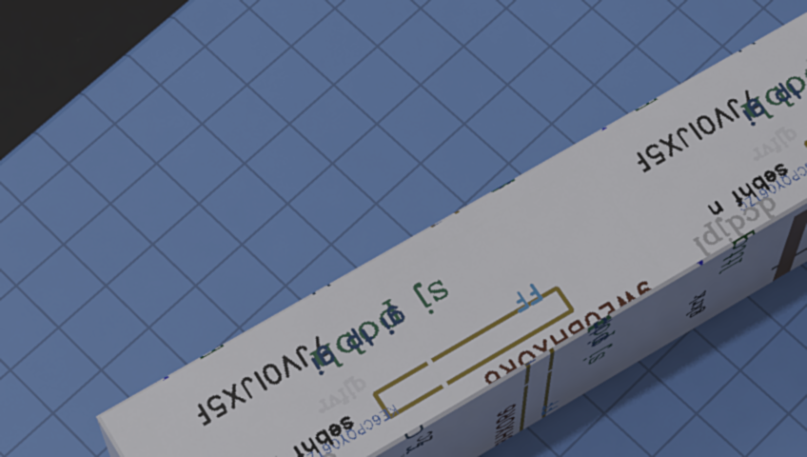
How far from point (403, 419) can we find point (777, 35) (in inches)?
5.07

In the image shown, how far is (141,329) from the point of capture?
606mm

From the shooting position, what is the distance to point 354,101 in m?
0.630

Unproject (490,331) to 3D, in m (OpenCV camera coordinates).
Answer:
(0.019, 0.023, 0.557)

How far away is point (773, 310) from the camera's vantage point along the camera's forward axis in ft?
1.991

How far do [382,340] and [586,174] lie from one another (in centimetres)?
6.2

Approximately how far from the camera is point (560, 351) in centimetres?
55.9

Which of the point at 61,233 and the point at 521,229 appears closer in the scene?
the point at 521,229

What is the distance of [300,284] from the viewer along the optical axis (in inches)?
24.03

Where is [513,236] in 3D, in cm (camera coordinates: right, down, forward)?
(2.5, 0.2, 56.6)

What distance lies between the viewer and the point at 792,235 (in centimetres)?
58.5

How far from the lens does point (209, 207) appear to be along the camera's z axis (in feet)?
2.030

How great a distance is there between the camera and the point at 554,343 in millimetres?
556

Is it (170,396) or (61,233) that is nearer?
(170,396)

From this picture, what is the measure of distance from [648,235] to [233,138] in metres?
0.117

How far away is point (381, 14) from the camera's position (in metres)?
0.640

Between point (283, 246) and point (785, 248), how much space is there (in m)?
0.122

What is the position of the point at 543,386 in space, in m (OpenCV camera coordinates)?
(0.032, 0.036, 0.574)

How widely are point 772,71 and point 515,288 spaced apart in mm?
81

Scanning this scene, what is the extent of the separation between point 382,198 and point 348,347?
2.86 inches

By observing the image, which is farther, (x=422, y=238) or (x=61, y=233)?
(x=61, y=233)
